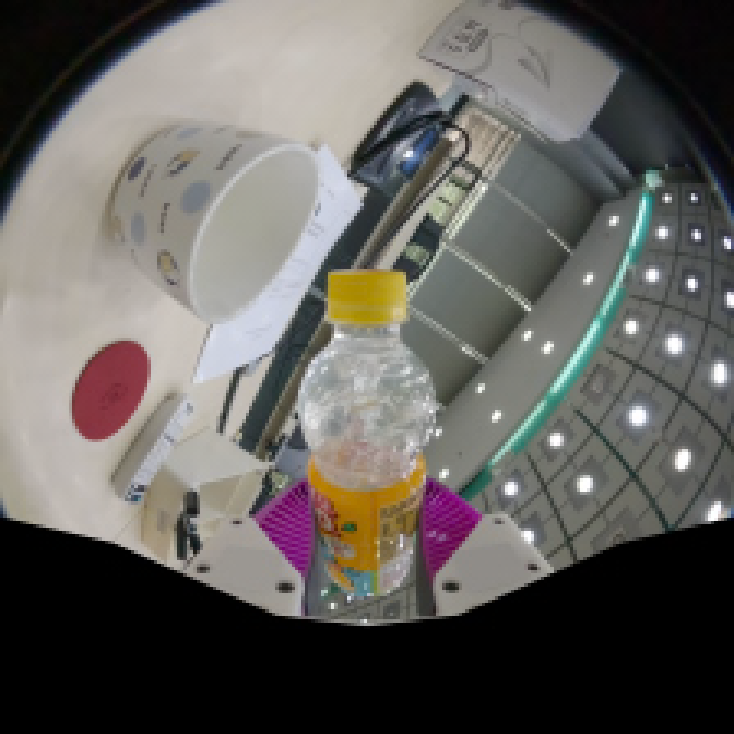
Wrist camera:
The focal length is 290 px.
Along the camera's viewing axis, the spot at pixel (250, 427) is 203.0 centimeters out.
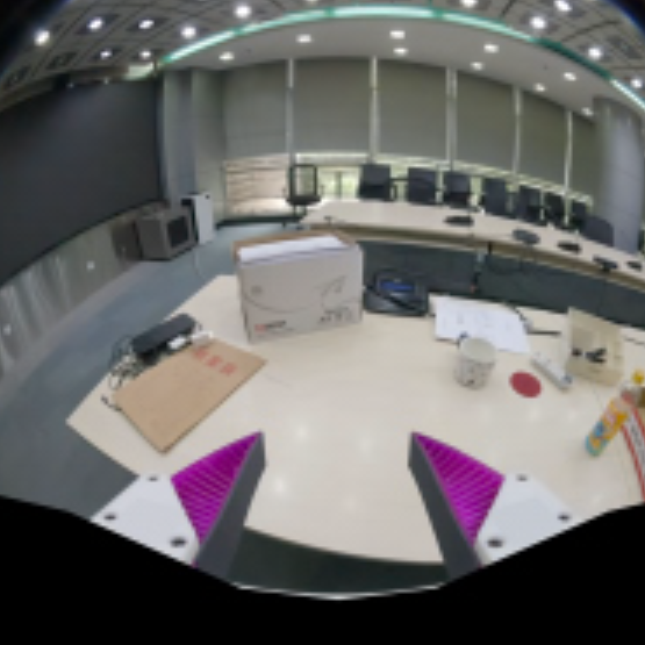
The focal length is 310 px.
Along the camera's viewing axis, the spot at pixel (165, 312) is 255.2 centimeters out.
